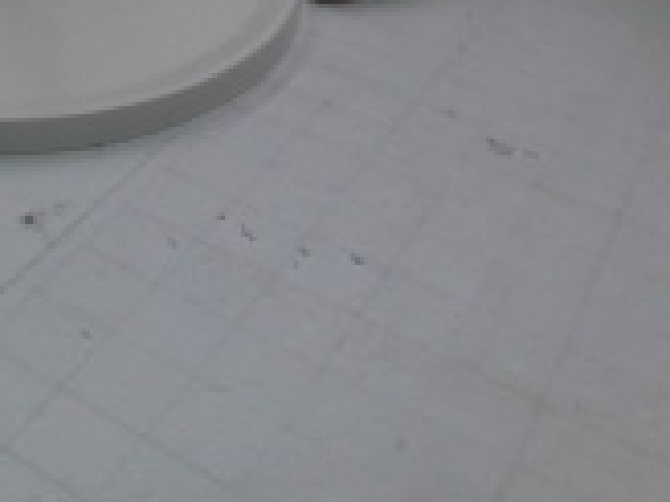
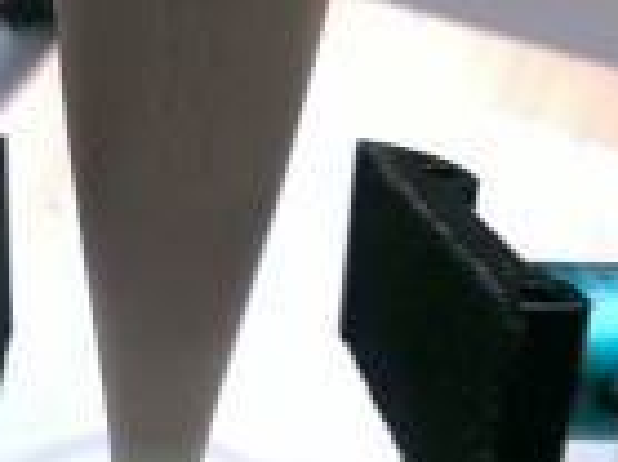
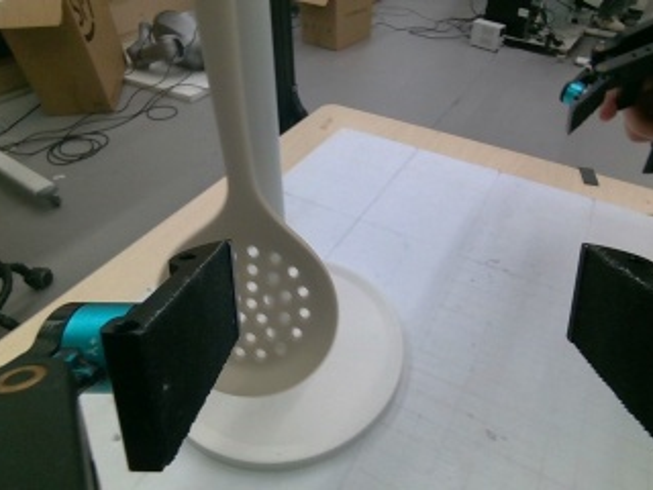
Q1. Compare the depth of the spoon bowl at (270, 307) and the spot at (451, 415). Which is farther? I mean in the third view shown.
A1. the spot at (451, 415)

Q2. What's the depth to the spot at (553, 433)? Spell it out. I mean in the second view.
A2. eighty-three millimetres

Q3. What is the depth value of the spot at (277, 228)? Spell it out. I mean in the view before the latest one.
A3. five hundred fifty-seven millimetres

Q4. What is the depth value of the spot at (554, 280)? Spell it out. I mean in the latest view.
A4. four hundred fifty-two millimetres

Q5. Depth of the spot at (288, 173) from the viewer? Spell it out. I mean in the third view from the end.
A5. two hundred sixty-four millimetres

